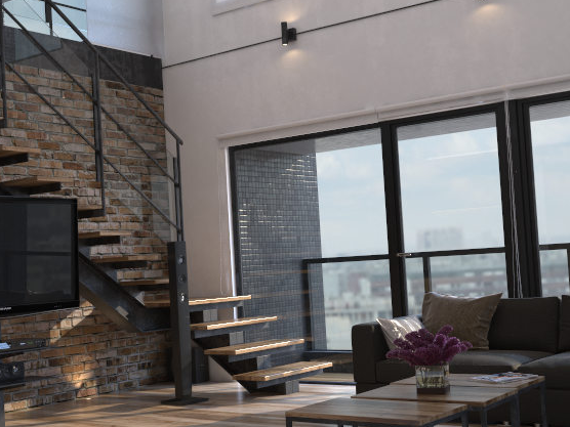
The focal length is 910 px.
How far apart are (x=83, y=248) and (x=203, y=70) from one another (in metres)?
2.18

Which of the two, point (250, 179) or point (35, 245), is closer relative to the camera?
point (35, 245)

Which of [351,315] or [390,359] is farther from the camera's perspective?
[351,315]

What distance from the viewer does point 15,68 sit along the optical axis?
231 inches

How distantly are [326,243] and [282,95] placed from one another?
1289 millimetres

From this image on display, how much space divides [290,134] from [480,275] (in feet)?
6.48

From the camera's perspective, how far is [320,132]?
7.40 meters

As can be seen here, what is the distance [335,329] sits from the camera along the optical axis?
7309 millimetres

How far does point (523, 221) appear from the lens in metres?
6.36

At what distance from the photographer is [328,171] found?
737 centimetres

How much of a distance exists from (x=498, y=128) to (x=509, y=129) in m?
0.10

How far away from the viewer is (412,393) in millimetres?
4168

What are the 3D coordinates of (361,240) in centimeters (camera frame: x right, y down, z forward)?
(60, 21, 718)

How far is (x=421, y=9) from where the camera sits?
681 cm

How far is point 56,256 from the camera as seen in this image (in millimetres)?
6035

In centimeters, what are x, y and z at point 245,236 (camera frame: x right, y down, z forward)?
(-34, 20, 787)

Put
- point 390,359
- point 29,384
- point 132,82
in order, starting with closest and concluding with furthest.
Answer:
1. point 390,359
2. point 29,384
3. point 132,82

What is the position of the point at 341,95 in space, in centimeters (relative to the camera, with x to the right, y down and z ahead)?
(45, -93, 722)

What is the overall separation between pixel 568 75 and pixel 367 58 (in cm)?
162

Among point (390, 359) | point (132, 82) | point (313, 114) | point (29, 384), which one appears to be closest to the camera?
point (390, 359)

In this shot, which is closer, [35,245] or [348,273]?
[35,245]

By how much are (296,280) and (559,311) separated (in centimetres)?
245

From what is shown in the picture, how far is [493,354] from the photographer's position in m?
5.43
